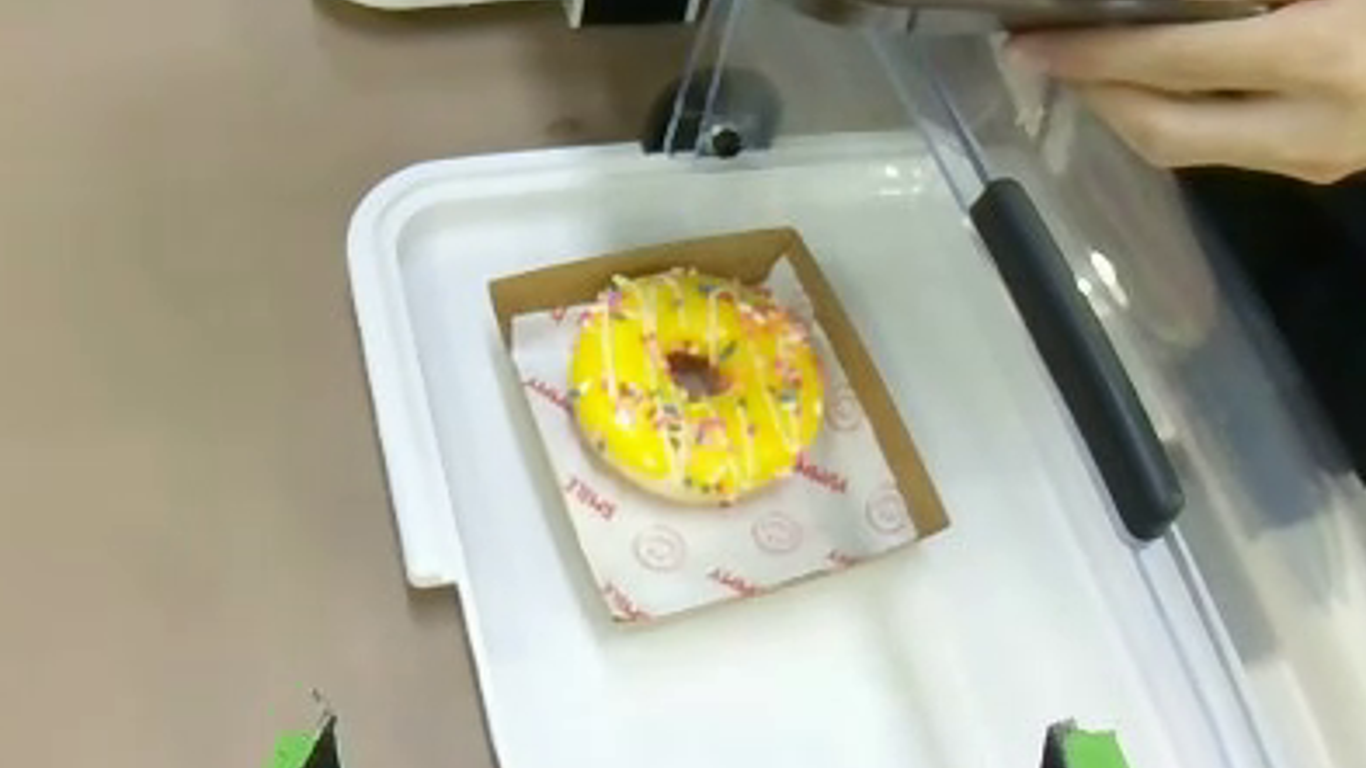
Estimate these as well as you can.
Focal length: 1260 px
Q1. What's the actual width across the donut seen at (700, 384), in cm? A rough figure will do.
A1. 9 cm

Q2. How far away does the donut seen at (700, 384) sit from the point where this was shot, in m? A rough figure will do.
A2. 0.45 m

